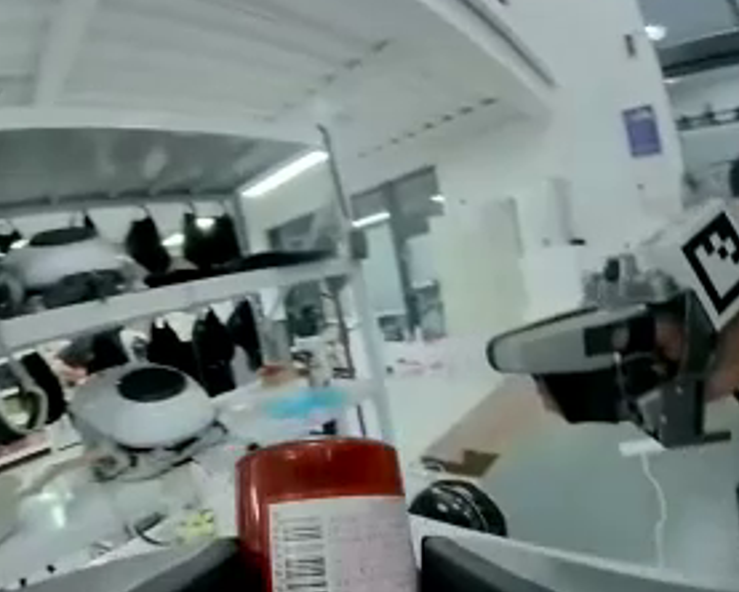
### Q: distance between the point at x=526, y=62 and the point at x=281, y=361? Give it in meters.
Close to 3.117m.

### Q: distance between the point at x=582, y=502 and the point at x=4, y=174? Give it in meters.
Close to 2.448m.

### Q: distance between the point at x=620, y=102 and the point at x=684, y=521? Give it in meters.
Close to 3.330m.

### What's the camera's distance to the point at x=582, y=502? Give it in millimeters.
About 1633mm.

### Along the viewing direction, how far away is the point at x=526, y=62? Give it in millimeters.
Maybe 3061mm.

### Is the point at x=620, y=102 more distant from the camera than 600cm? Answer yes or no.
no

